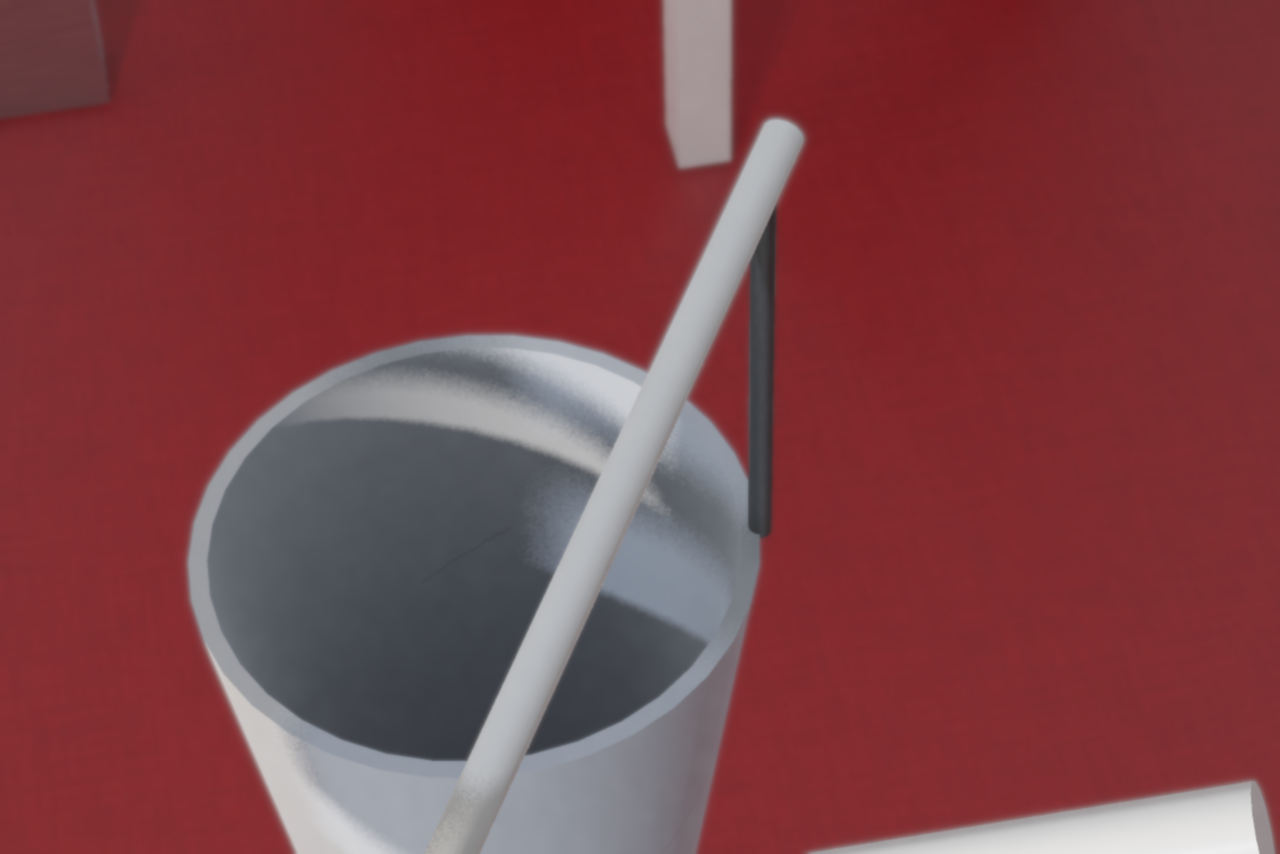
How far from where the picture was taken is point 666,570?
0.538 metres

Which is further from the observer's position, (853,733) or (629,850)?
(853,733)

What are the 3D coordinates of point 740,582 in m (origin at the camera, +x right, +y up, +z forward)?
(0.015, -0.024, 0.492)

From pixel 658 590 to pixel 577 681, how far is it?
0.037 m

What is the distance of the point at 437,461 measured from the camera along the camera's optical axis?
54.1cm

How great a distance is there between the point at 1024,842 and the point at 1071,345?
185.7 cm

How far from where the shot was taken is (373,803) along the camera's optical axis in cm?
48.1

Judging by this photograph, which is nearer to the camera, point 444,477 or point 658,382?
point 658,382

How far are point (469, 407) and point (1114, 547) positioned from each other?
59.19 inches

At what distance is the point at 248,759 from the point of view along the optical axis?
1.906 meters

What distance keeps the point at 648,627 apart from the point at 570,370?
0.052 m

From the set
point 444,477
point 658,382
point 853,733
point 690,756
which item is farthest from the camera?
point 853,733

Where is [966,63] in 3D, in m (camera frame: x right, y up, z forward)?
(0.235, 0.262, 2.300)

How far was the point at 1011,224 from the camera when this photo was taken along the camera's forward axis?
2191 mm

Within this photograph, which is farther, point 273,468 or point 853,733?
point 853,733

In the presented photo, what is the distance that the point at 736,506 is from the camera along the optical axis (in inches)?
19.76

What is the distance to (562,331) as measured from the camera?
6.997ft

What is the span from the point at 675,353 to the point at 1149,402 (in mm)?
1688

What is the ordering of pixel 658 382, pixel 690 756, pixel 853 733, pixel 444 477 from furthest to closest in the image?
pixel 853 733 > pixel 444 477 > pixel 690 756 > pixel 658 382

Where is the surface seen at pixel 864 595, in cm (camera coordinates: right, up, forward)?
(13.9, -10.4, 197.8)

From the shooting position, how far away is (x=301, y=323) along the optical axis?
2143 mm

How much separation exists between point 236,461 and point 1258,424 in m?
1.623

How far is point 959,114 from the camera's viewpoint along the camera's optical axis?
226.5 centimetres
